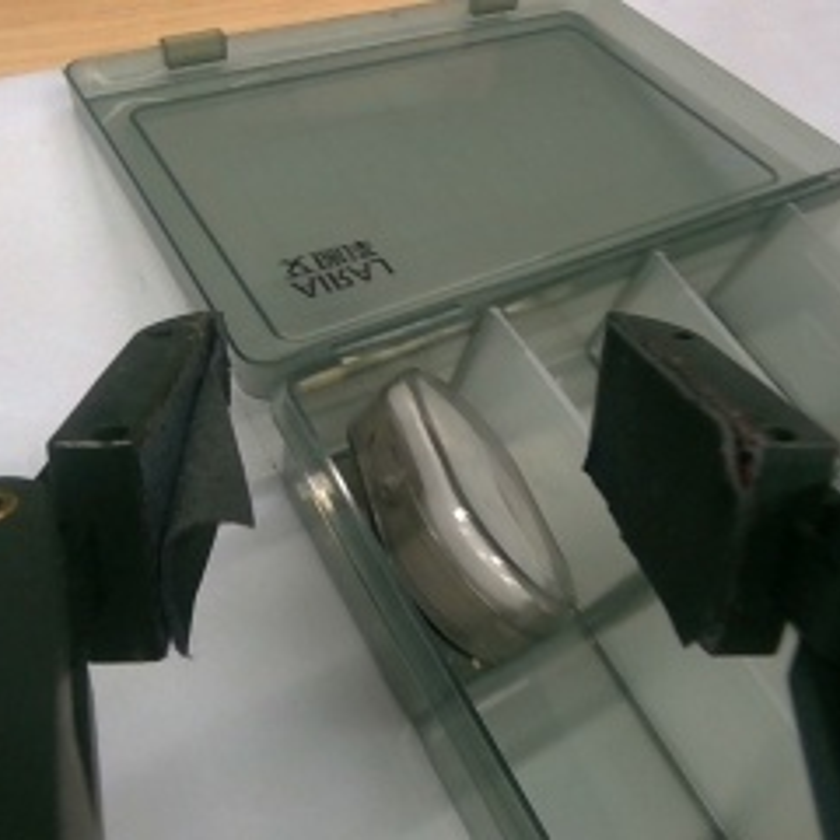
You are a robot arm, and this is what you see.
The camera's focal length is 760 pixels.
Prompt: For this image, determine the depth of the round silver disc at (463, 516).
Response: 0.132 meters

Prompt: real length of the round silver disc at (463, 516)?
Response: 0.054 meters

